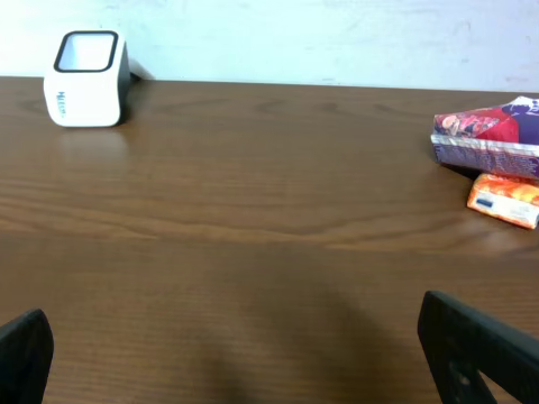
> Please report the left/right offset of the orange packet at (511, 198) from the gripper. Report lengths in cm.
24.7 centimeters to the right
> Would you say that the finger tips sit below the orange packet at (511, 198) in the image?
yes
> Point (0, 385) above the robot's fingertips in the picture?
no
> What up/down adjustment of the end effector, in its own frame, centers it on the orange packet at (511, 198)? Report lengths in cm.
5.7 centimeters down
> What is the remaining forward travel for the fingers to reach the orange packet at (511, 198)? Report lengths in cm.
21.5 centimeters
